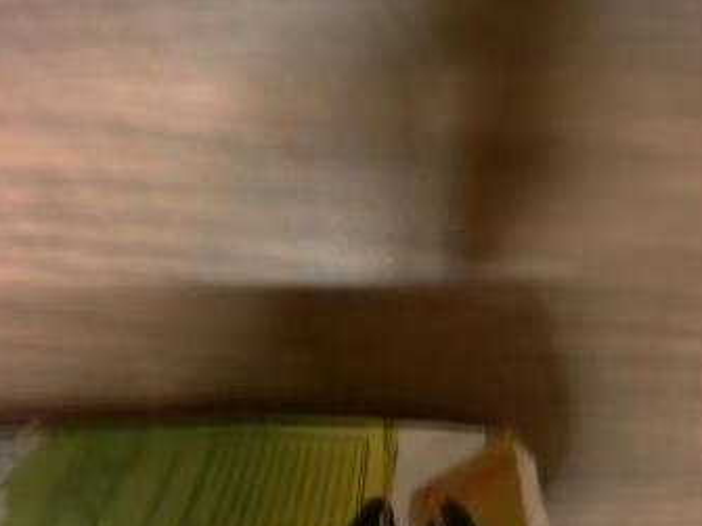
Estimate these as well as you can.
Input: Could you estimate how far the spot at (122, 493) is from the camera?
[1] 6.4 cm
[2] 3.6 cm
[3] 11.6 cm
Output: 3
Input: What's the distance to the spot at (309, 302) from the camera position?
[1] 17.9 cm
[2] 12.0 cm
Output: 2
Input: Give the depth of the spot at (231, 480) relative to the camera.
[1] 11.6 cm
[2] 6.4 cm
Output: 1
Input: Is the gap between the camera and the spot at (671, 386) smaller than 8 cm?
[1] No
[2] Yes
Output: 1
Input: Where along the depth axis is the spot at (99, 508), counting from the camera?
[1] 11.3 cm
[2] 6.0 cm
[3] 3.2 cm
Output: 1
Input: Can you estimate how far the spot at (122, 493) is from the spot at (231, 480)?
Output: 1.8 cm
